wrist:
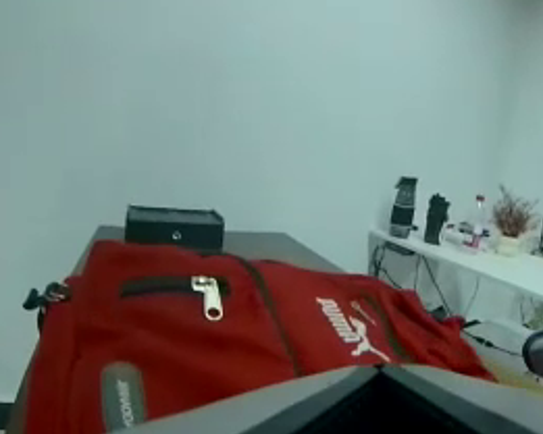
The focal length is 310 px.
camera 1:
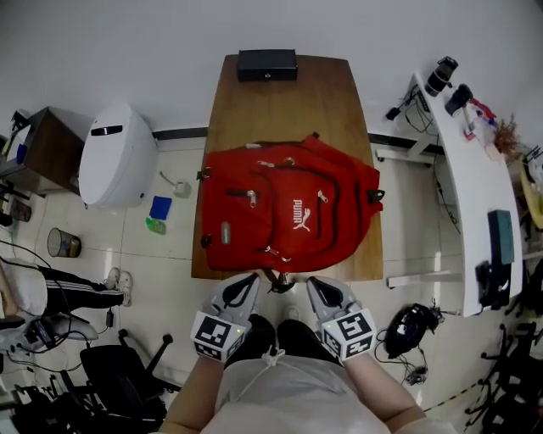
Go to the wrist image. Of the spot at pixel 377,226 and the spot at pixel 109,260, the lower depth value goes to the spot at pixel 109,260.
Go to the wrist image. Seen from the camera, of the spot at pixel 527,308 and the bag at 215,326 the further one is the spot at pixel 527,308.
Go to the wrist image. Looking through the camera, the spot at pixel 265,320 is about 0.255 meters away.
